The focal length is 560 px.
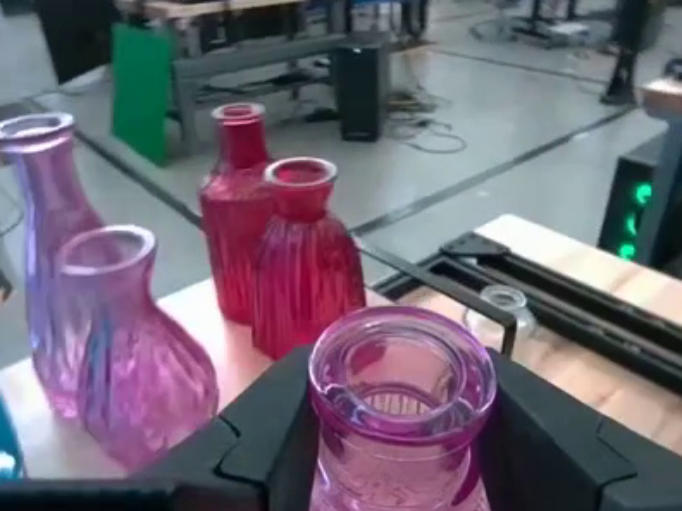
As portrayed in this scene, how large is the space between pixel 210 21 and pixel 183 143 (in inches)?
28.60

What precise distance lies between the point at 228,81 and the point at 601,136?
2.51 meters

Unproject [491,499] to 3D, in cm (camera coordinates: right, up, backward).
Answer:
(2.5, -4.1, -9.1)

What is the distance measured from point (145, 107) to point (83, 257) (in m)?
3.38

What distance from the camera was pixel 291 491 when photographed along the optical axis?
2.97 inches

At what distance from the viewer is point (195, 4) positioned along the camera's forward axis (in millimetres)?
2952

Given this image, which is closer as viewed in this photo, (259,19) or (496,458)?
(496,458)

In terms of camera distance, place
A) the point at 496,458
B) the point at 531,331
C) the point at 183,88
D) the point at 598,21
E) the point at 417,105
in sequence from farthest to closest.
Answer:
the point at 598,21
the point at 417,105
the point at 183,88
the point at 531,331
the point at 496,458

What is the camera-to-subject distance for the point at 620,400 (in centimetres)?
48.0

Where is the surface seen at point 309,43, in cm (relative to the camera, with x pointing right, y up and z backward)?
(-20.0, 134.2, -359.0)

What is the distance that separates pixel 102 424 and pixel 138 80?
135.37 inches

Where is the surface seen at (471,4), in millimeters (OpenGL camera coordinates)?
(1429, 2754, -6168)

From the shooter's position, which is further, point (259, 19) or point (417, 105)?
point (417, 105)

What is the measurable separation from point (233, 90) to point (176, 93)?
2.005ft

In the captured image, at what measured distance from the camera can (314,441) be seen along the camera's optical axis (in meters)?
0.09

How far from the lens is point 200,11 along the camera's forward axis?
294.6cm

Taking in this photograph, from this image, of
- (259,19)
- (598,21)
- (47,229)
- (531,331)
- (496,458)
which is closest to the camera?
(496,458)

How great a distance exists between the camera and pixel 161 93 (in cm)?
316.4

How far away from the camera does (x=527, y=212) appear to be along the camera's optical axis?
271.7 centimetres

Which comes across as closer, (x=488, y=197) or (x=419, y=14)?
(x=488, y=197)

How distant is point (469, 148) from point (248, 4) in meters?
1.52

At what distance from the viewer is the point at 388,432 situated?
0.08 meters

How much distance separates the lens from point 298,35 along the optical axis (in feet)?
12.24
